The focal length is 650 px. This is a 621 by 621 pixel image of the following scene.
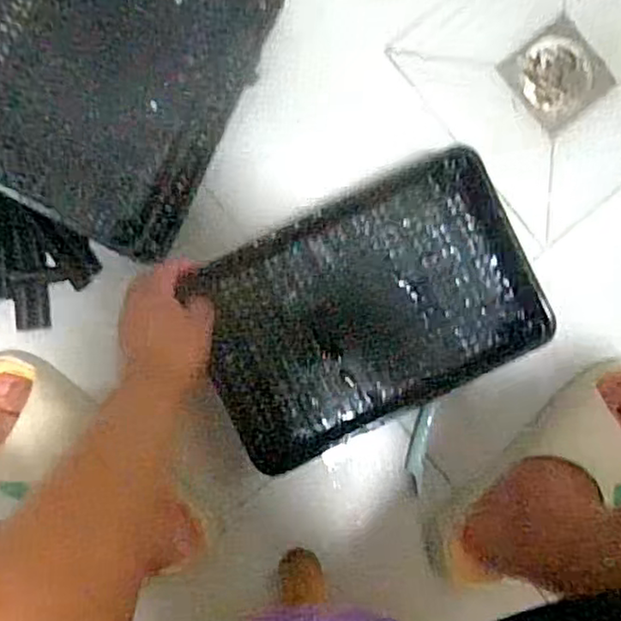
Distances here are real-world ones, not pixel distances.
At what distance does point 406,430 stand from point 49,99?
497 mm

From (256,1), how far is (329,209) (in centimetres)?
21.8

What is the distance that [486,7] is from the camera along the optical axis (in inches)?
29.71

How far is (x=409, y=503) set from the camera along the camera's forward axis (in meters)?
0.70

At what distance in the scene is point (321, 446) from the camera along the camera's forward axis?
0.66 metres

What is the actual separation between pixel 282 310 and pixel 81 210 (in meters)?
0.22

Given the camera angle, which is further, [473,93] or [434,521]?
[473,93]

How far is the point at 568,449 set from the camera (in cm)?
69.7

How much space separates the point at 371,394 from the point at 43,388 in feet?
1.11

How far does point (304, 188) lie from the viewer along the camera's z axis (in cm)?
78.3

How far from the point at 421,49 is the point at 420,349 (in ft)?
1.15

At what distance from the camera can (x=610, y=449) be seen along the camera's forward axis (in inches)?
26.60

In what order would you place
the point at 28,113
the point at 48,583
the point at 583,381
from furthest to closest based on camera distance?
the point at 583,381 > the point at 28,113 > the point at 48,583

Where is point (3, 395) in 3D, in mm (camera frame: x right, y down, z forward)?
(-312, 88, 644)

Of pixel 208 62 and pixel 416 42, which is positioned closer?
pixel 208 62

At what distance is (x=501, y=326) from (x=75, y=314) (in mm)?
447

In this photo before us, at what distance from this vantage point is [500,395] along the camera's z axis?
744 millimetres

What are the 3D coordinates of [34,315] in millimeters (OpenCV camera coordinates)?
(-292, 6, 681)

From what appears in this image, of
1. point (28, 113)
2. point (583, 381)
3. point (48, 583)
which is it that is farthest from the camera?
point (583, 381)

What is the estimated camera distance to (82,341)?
68.7cm

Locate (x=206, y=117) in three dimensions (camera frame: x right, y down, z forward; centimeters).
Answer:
(-10.7, -19.6, 67.9)

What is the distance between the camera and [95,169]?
2.140 feet

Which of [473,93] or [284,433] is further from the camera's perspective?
[473,93]
